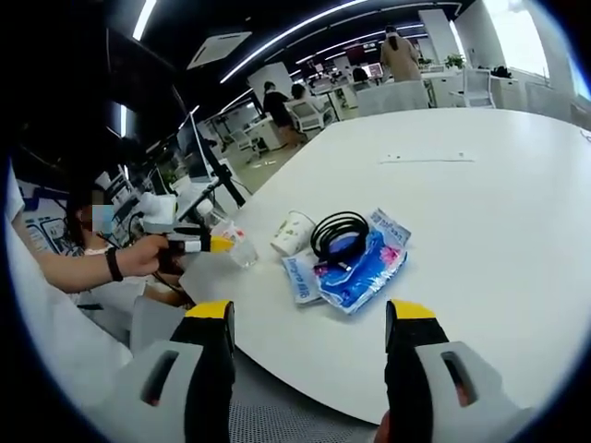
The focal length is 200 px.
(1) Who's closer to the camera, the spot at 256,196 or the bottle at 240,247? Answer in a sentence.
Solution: Of the spot at 256,196 and the bottle at 240,247, the one in front from the camera's view is the bottle at 240,247.
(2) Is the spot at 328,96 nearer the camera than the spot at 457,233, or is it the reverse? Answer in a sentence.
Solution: Of the spot at 328,96 and the spot at 457,233, the one in front from the camera's view is the spot at 457,233.
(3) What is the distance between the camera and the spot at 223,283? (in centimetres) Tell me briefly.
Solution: The depth at the spot at 223,283 is 40.7 cm.
